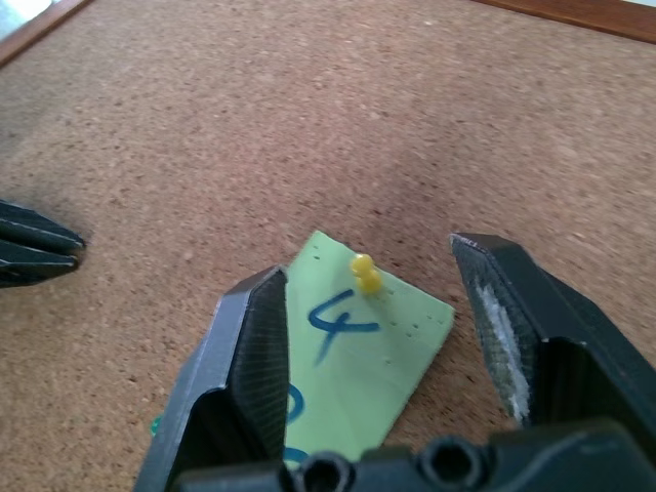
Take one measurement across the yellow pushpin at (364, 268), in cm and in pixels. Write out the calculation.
Real size ≈ 1.4 cm
Opposite edges: (360, 254), (373, 293)
Size in pixels = sqrt((373 - 360)^2 + (293 - 254)^2) = 41 px
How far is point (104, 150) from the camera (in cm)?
17.3
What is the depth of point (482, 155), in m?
0.155
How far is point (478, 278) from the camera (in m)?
0.088
